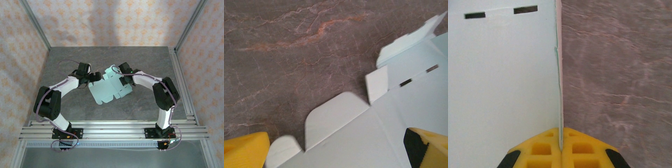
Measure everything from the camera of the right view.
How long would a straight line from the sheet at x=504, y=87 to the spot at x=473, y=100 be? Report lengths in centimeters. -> 2.9 cm
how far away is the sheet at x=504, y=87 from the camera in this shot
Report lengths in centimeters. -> 11.0 cm
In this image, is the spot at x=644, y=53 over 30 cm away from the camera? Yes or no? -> no
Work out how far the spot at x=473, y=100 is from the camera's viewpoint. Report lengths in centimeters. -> 11.2 cm
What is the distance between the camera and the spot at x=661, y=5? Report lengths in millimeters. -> 160 mm
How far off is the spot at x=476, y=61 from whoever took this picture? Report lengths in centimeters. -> 11.2 cm
